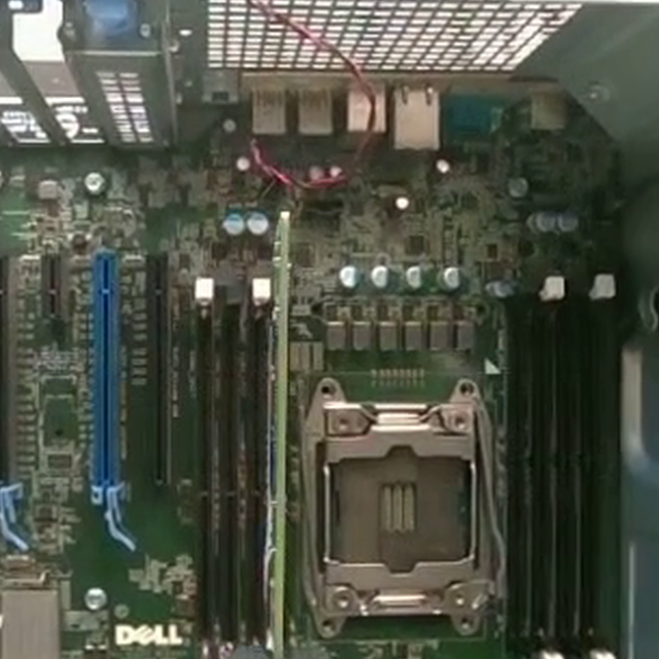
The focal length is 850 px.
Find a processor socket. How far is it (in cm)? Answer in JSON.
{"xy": [396, 521], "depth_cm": 33.9}
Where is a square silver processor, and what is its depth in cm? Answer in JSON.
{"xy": [3, 634], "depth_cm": 32.8}
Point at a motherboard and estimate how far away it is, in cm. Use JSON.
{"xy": [89, 348], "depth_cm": 33.9}
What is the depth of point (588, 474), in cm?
34.3
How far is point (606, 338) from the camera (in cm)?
34.4
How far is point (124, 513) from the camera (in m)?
0.338
